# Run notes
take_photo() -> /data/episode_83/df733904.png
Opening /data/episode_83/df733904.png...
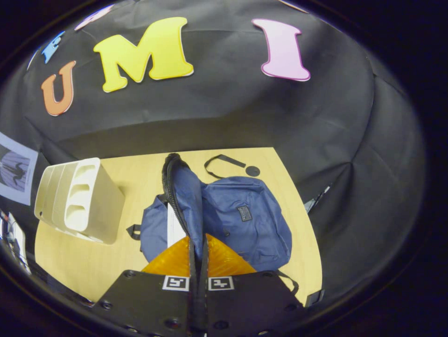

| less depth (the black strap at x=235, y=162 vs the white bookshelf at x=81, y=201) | white bookshelf |
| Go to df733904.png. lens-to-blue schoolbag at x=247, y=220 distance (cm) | 39.3 |
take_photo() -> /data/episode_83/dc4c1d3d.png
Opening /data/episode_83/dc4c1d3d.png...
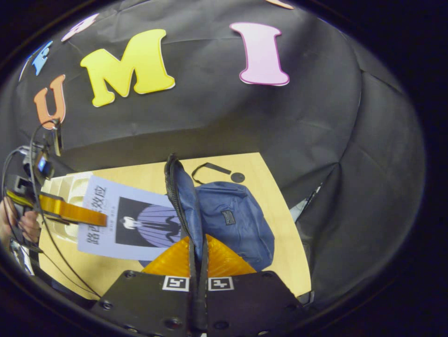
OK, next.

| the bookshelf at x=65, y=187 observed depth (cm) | 32.4 |
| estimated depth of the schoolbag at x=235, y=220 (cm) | 42.5 |
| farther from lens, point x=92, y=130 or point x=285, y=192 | point x=285, y=192 |
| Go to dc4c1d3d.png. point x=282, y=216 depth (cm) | 48.0 |
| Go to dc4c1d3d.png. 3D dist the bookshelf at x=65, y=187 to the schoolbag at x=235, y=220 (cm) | 62.0 |
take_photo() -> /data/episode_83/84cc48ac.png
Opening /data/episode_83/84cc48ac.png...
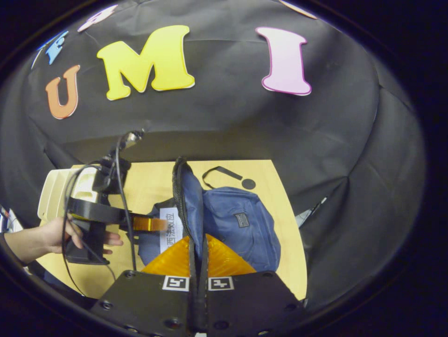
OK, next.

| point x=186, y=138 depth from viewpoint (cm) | 58.2 |
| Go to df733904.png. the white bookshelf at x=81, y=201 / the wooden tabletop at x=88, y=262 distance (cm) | 26.2 |
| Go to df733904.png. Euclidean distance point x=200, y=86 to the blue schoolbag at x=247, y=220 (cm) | 48.8 |
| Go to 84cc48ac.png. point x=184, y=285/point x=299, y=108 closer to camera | point x=184, y=285 |
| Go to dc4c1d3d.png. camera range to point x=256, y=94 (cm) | 48.5 |
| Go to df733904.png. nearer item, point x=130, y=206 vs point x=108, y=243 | point x=108, y=243 |
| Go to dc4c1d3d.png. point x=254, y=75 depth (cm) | 42.5 |
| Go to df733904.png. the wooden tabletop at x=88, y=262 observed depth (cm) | 24.8 |
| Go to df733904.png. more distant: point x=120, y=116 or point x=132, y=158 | point x=132, y=158 |
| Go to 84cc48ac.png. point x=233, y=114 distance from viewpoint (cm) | 51.6 |
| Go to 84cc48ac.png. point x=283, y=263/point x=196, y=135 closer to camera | point x=283, y=263 |
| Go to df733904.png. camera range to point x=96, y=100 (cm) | 40.5 |
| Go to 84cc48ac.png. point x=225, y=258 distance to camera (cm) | 9.5 |
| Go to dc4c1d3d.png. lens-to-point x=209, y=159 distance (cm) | 70.7 |
